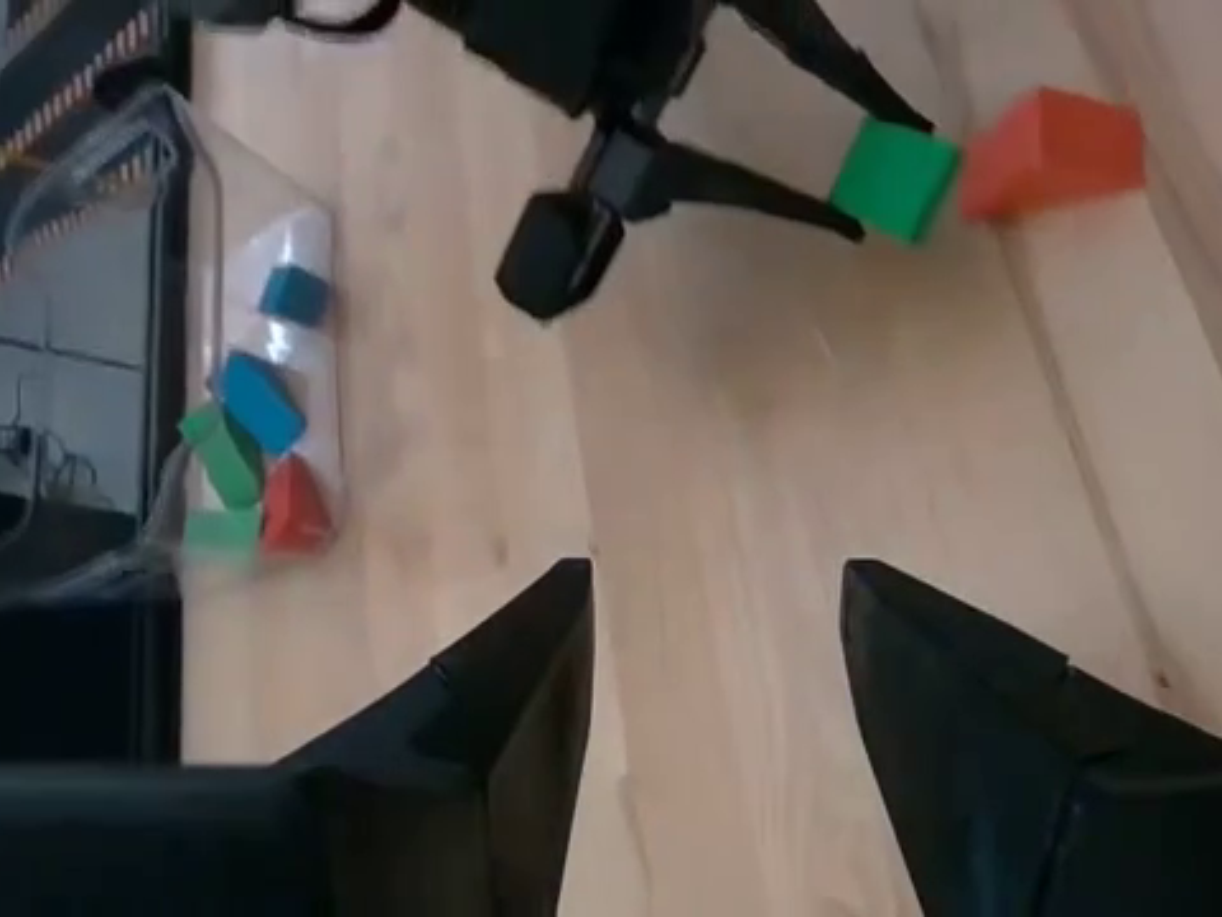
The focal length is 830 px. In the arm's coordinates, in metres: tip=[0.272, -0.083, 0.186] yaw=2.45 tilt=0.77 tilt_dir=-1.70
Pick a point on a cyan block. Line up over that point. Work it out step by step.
Cyan block: pixel (250, 385)
Going straight down, the gripper lands at: (943, 667)
Error right in the image ≈ -0.363 m
Error up in the image ≈ 0.168 m
Image right, in the arm's axes = (cos(yaw), sin(yaw)) = (cos(2.45), sin(2.45)) = (-0.770, 0.638)
Image up, in the arm's axes = (-sin(yaw), cos(yaw)) = (-0.638, -0.770)
Move = error right * image right + error up * image up = -0.363 * (-0.770, 0.638) + 0.168 * (-0.638, -0.770) = (0.172, -0.361) m
Goal = tip + move = (0.272, -0.083) + (0.172, -0.361) = (0.444, -0.444) m
Distance to move = sqrt(0.172^2 + (-0.361)^2) = 0.400 m
Already lined up (within 0.02 m)? 0.400 >= 0.02, so no
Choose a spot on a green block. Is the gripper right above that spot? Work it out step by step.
Green block: pixel (899, 166)
Going straight down, the gripper lands at: (943, 667)
Error right in the image ≈ 0.013 m (measured parallel to the ground, though from here the point appears left of the landing spot)
Error up in the image ≈ 0.147 m
Image right, in the arm's axes = (cos(yaw), sin(yaw)) = (cos(2.45), sin(2.45)) = (-0.770, 0.638)
Image up, in the arm's axes = (-sin(yaw), cos(yaw)) = (-0.638, -0.770)
Move = error right * image right + error up * image up = 0.013 * (-0.770, 0.638) + 0.147 * (-0.638, -0.770) = (-0.104, -0.105) m
Goal = tip + move = (0.272, -0.083) + (-0.104, -0.105) = (0.168, -0.188) m
Distance to move = sqrt((-0.104)^2 + (-0.105)^2) = 0.148 m
Lined up (within 0.02 m)? 0.148 >= 0.02, so no
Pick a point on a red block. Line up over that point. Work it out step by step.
Red block: pixel (1057, 156)
Going straight down, the gripper lands at: (943, 667)
Error right in the image ≈ 0.057 m
Error up in the image ≈ 0.160 m
Image right, in the arm's axes = (cos(yaw), sin(yaw)) = (cos(2.45), sin(2.45)) = (-0.770, 0.638)
Image up, in the arm's axes = (-sin(yaw), cos(yaw)) = (-0.638, -0.770)
Move = error right * image right + error up * image up = 0.057 * (-0.770, 0.638) + 0.160 * (-0.638, -0.770) = (-0.146, -0.087) m
Goal = tip + move = (0.272, -0.083) + (-0.146, -0.087) = (0.126, -0.170) m
Distance to move = sqrt((-0.146)^2 + (-0.087)^2) = 0.170 m
Already lined up (within 0.02 m)? 0.170 >= 0.02, so no
